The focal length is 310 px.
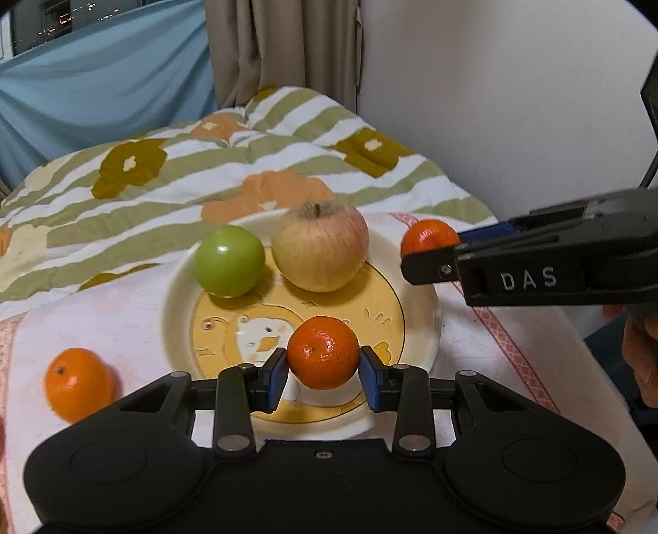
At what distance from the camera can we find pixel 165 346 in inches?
6.93

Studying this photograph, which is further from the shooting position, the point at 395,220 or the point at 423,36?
the point at 423,36

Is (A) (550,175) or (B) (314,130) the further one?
(B) (314,130)

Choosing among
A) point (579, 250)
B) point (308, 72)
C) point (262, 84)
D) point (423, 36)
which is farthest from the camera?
point (308, 72)

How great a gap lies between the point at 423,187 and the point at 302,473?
663mm

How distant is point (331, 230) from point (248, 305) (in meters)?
0.088

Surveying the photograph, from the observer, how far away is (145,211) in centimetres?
60.1

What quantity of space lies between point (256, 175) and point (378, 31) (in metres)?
0.865

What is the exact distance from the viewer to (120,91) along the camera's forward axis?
893 millimetres

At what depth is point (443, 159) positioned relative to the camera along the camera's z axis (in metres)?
0.953

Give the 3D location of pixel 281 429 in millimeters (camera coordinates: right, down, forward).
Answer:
(-26, 86, 169)

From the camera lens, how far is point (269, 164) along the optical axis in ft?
2.314

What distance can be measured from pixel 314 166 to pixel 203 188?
267mm

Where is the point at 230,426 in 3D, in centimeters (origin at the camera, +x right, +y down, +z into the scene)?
(-2.3, 3.5, 6.9)

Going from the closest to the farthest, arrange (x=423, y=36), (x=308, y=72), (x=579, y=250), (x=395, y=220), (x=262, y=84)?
(x=579, y=250)
(x=395, y=220)
(x=423, y=36)
(x=262, y=84)
(x=308, y=72)

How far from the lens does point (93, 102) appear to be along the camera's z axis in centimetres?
85.0

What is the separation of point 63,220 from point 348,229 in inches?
31.62

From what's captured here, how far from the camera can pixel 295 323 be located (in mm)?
227

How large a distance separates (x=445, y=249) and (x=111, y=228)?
27.74 inches

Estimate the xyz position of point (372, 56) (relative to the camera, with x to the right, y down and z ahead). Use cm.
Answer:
(20.0, -95.6, 100.4)

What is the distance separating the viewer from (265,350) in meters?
0.211

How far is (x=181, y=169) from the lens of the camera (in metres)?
0.659

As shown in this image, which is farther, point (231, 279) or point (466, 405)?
point (231, 279)
